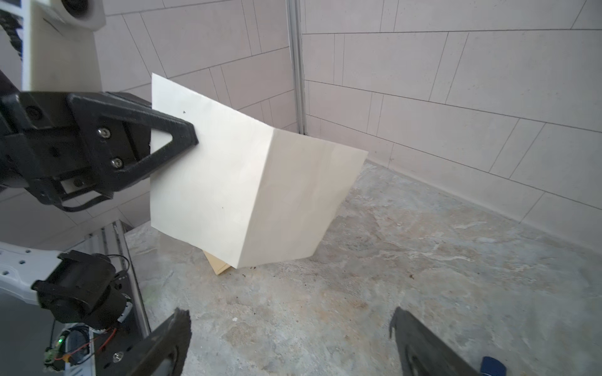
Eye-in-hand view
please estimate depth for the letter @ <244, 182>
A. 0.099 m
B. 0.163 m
B
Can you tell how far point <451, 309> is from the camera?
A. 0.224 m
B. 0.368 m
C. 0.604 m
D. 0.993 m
B
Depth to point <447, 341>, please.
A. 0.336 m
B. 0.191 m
A
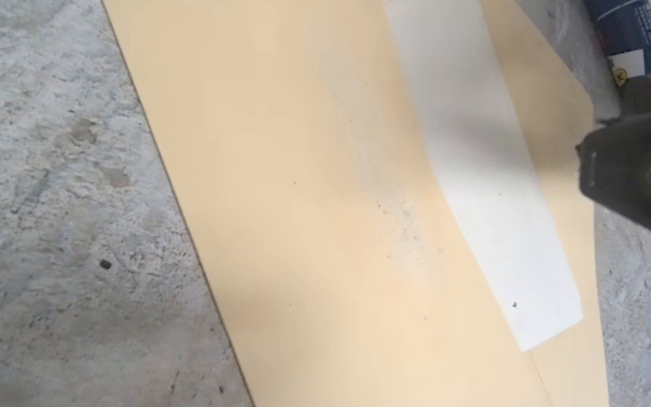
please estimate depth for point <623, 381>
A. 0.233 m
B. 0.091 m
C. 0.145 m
A
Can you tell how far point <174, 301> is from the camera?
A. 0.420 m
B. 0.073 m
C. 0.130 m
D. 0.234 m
C
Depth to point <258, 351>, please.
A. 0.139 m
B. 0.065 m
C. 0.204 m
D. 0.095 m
A
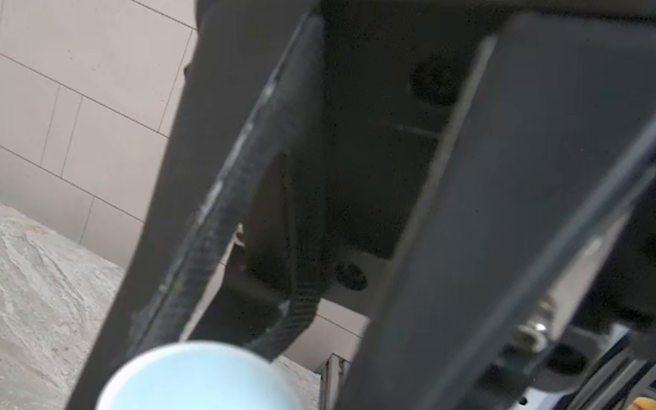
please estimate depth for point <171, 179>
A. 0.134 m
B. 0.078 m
B
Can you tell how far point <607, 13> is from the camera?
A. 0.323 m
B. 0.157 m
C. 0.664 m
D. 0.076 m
D
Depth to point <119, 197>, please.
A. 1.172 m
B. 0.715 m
B
